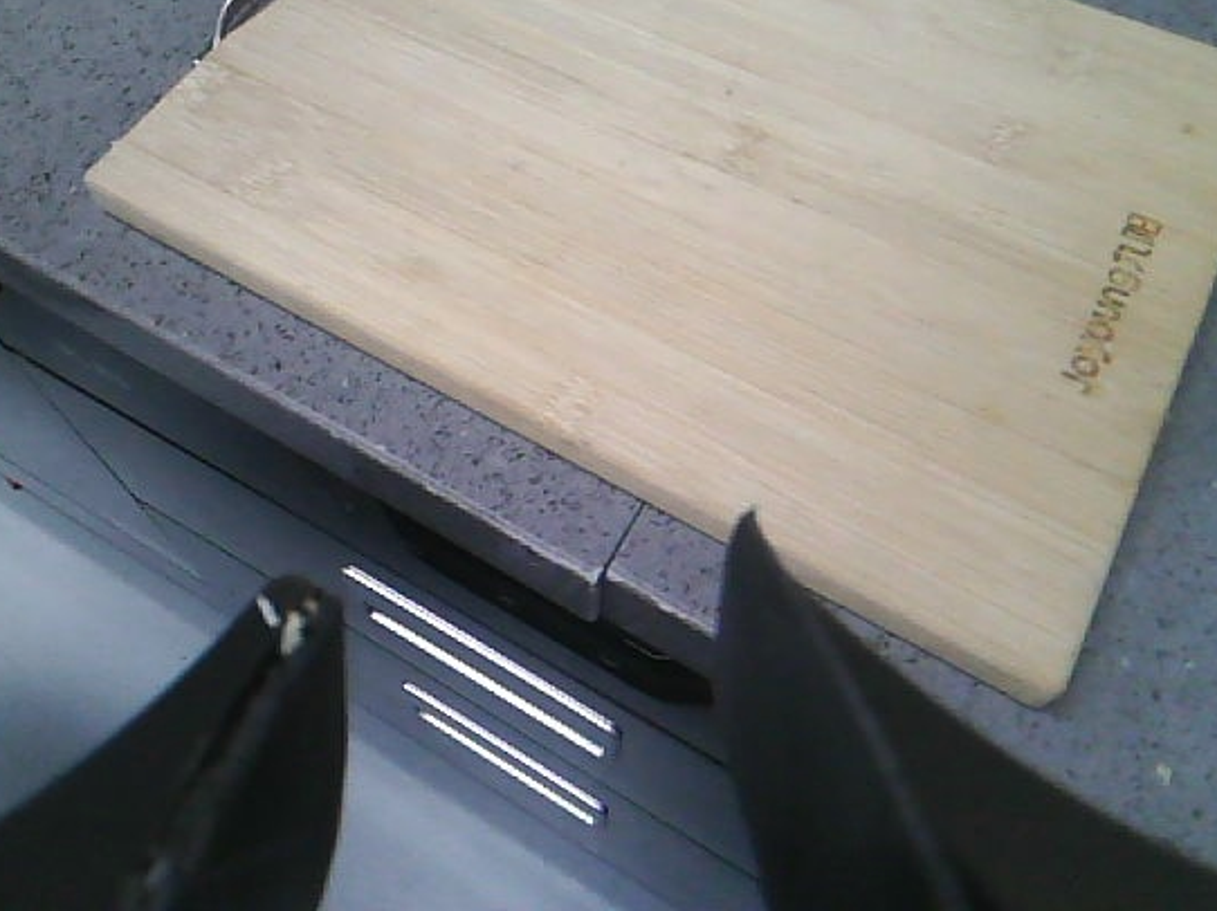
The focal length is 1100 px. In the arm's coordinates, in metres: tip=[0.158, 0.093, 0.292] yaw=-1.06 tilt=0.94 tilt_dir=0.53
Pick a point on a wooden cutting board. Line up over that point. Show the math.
Wooden cutting board: at (804, 221)
Spot straight below the gripper: (560, 885)
Gap right in the picture ≈ 0.086 m
Gap up in the picture ≈ 0.186 m
Picture right, in the arm's axes = (cos(yaw), sin(yaw)) = (cos(-1.06), sin(-1.06)) = (0.489, -0.872)
Picture up, in the arm's axes = (-sin(yaw), cos(yaw)) = (0.872, 0.489)
Move = gap right × picture right + gap up × picture up = 0.086 × (0.489, -0.872) + 0.186 × (0.872, 0.489) = (0.204, 0.016) m
Target = tip + move = (0.158, 0.093) + (0.204, 0.016) = (0.362, 0.109) m
Length of the move = √(0.204² + 0.016²) = 0.205 m
Lined up to begin with (within 0.02 m)? 0.205 ≥ 0.02, so no
